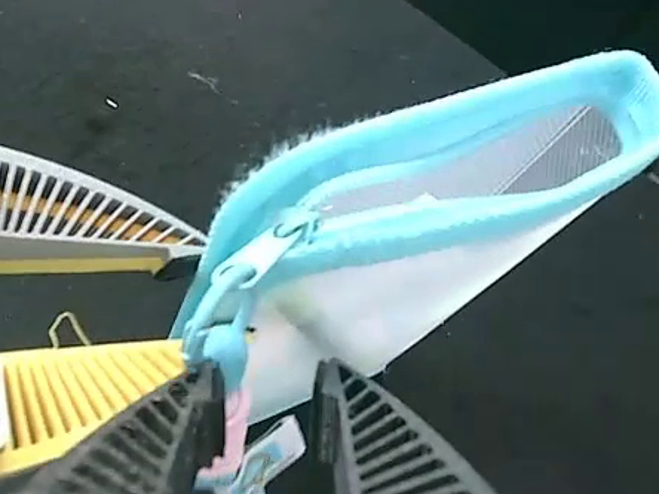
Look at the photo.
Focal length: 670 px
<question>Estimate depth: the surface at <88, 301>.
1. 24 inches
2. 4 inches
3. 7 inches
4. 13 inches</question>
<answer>4</answer>
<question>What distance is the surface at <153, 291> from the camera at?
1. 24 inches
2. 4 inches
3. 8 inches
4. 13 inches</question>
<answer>4</answer>
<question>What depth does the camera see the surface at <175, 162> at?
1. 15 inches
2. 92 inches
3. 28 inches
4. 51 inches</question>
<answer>1</answer>
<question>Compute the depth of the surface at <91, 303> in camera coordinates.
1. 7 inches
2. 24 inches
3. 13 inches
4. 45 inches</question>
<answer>3</answer>
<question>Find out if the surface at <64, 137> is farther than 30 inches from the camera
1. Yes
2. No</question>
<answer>2</answer>
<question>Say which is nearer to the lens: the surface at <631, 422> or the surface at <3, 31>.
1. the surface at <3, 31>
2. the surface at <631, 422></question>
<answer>2</answer>
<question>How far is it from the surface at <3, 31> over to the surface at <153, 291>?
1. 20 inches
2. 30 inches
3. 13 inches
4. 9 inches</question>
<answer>4</answer>
